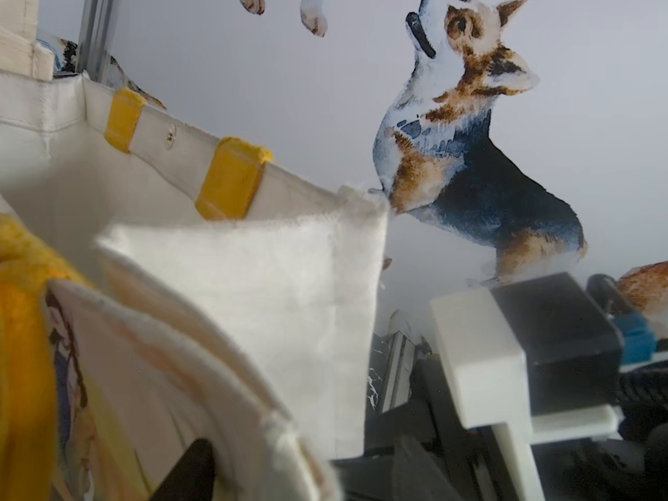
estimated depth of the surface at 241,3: 52.3 centimeters.
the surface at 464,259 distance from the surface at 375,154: 21.3 centimeters.
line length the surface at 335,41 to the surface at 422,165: 20.9 centimeters.
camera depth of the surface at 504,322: 11.8 centimeters.
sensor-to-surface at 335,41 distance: 51.4 centimeters.
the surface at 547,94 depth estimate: 47.1 centimeters.
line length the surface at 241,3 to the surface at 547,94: 43.7 centimeters.
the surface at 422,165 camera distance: 55.2 centimeters.
